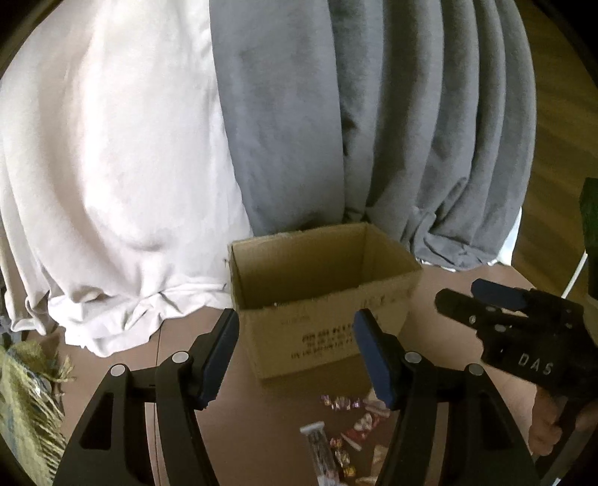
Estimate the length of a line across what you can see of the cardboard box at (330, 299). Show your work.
Real span ≈ 19.5 cm
Edges: (316, 228), (342, 358)
Span in pixels = sqrt((342 - 316)^2 + (358 - 228)^2) = 133 px
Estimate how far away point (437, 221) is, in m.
0.486
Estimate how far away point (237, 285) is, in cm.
29.0
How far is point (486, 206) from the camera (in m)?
0.417
